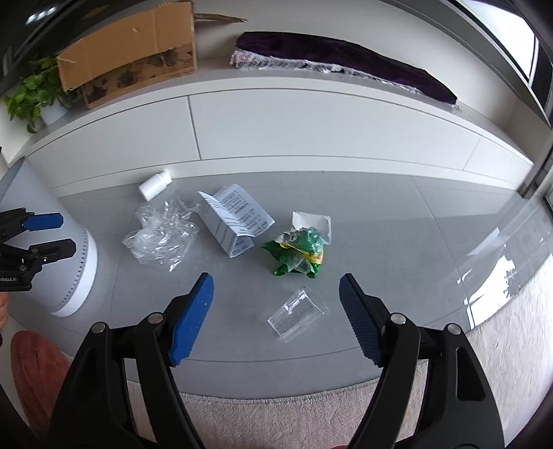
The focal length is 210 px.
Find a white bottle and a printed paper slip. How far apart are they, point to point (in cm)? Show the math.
White bottle: pixel (156, 184), depth ~ 44.8 cm
Printed paper slip: pixel (231, 214), depth ~ 40.9 cm
Difference in the image plane ~ 21.4 cm
Depth difference = 44.8 - 40.9 = 3.9 cm
Distance = sqrt(difference in the image plane**2 + depth difference**2) = sqrt(21.4**2 + 3.9**2) = 21.8 cm
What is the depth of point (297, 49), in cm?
35.7
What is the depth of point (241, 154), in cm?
47.2
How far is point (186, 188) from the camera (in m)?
0.480
